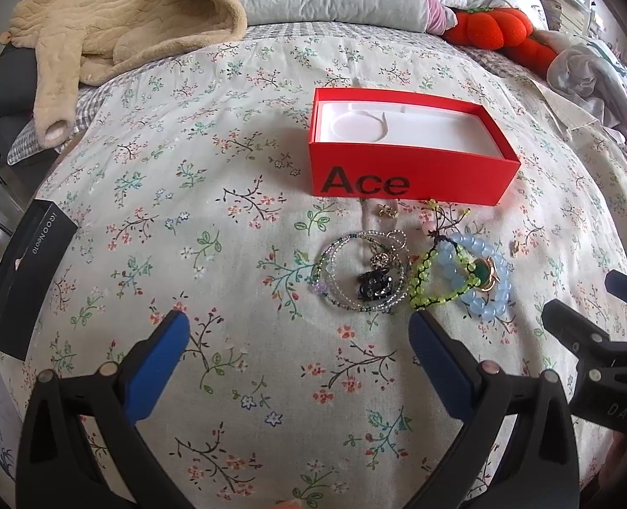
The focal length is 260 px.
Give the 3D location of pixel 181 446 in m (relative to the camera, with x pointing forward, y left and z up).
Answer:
(0.113, 0.079, -0.122)

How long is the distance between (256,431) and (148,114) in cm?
45.6

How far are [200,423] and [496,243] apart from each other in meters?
0.256

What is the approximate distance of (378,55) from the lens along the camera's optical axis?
34.1 cm

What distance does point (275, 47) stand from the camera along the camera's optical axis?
34.6 cm

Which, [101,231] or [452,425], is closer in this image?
[452,425]

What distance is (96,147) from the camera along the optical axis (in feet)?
0.929

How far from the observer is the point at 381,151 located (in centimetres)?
16.7

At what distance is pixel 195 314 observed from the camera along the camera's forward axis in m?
0.165

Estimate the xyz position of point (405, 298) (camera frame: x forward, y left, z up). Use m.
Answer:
(0.170, -0.063, -0.031)

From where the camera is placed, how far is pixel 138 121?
30.9 cm

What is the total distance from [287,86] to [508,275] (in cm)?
38.5

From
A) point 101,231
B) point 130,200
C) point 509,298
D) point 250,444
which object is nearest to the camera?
point 250,444

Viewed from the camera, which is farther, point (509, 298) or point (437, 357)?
point (509, 298)

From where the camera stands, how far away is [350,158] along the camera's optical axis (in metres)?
0.176

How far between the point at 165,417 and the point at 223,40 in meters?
0.548

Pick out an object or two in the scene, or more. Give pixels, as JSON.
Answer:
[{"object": "orange plush", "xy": [494, 26]}, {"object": "clear bead bracelet", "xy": [357, 269]}, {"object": "green bead bracelet", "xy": [423, 276]}, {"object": "beige fleece garment", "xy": [113, 29]}, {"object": "black box", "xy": [25, 278]}, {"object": "light blue bead bracelet", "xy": [483, 273]}]

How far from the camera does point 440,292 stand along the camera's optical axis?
0.163m
